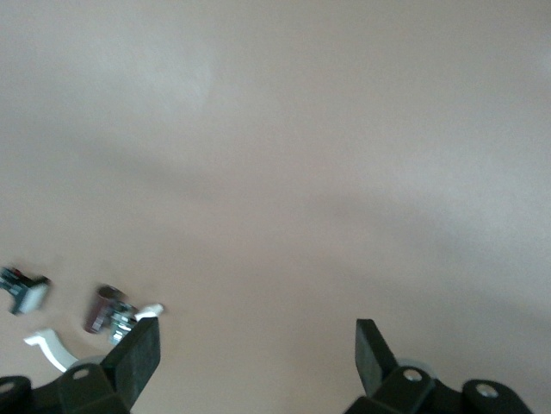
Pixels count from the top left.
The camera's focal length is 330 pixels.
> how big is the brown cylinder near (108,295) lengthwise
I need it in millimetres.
67 mm.
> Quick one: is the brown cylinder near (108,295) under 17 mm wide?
No
